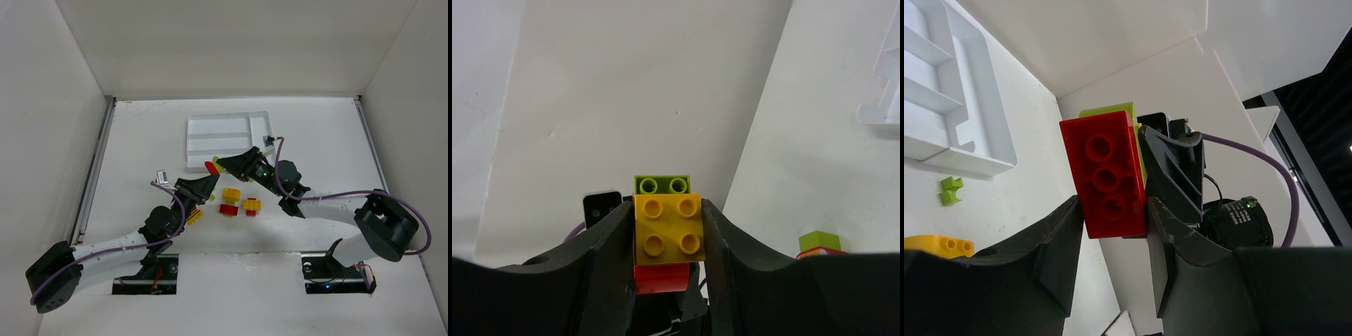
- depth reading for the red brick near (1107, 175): 0.133 m
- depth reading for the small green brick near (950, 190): 0.333 m
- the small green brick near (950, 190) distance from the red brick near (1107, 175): 0.289 m
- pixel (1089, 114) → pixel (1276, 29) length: 1.207 m
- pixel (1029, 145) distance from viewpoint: 0.600 m
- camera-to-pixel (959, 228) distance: 0.330 m
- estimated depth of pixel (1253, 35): 1.047 m
